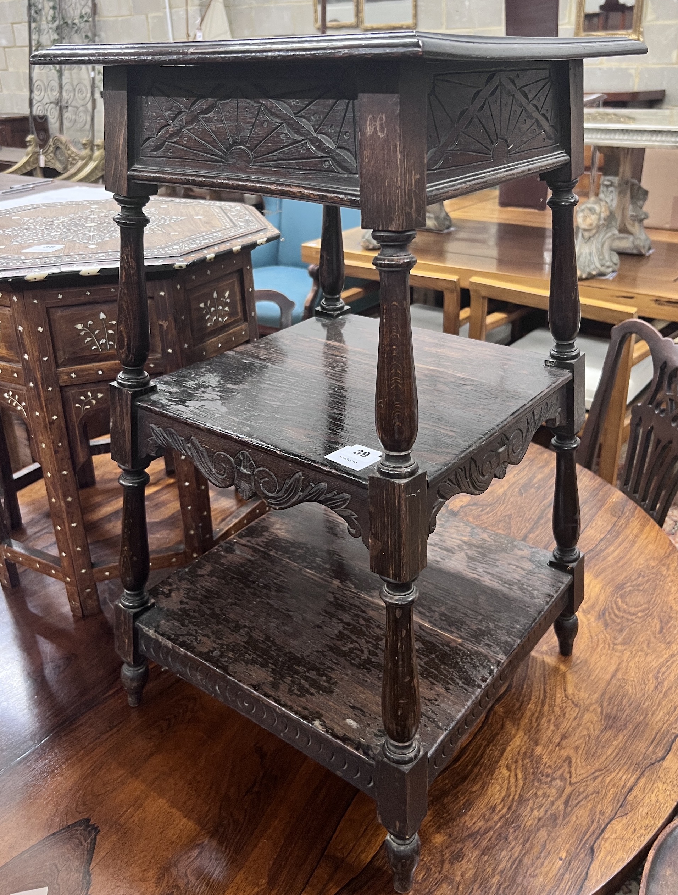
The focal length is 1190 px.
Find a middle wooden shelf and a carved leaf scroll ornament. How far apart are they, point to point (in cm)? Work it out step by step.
Middle wooden shelf: at (332, 412), depth ≈ 126.4 cm
Carved leaf scroll ornament: at (256, 478), depth ≈ 119.7 cm
Difference across the image ≈ 10.3 cm
Depth difference = 126.4 − 119.7 = 6.7 cm
Straight-line distance = √(difference across the image² + depth difference²) = √(10.3² + 6.7²) = 12.3 cm
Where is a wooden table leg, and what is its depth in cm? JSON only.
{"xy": [127, 439], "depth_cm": 130.9}
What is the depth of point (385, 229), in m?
1.004
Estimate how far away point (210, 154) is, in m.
1.141
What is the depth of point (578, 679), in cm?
141.1
